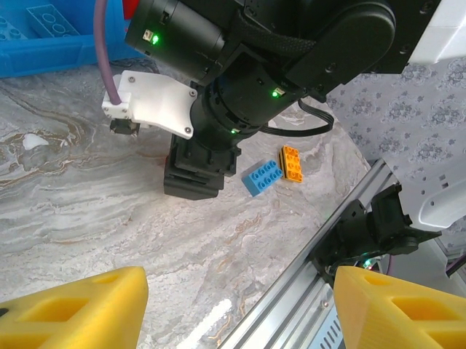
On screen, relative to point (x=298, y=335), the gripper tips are higher.
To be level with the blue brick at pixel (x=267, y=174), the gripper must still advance 33 centimetres.
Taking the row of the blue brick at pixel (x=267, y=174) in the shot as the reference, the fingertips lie below it.
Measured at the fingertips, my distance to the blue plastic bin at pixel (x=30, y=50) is 31 centimetres.
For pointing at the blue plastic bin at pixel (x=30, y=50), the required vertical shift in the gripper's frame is up.
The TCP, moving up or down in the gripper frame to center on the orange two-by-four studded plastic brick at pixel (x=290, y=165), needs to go 12 centimetres down.
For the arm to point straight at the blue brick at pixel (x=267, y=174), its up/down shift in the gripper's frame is 12 centimetres down.
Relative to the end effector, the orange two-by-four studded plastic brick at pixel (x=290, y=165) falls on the right.
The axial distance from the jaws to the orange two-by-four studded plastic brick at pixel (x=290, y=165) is 37 centimetres.
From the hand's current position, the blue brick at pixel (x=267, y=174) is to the right.
